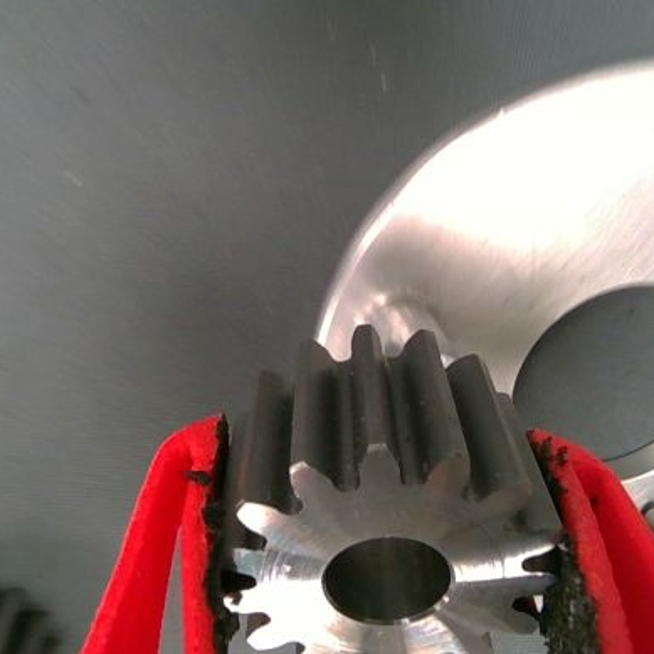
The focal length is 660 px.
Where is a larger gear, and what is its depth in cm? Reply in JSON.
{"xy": [394, 530], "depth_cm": 7.4}
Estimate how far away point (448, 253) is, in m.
0.126
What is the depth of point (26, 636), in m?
0.160
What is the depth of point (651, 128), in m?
0.120
